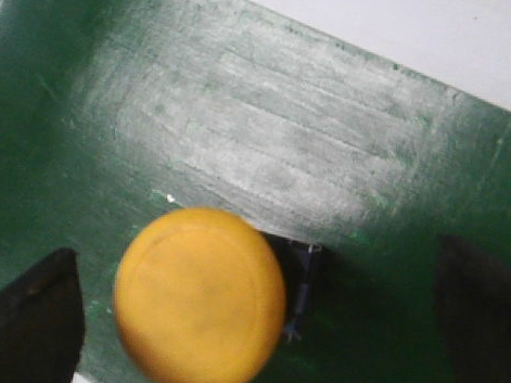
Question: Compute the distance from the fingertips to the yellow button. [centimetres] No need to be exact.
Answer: 2

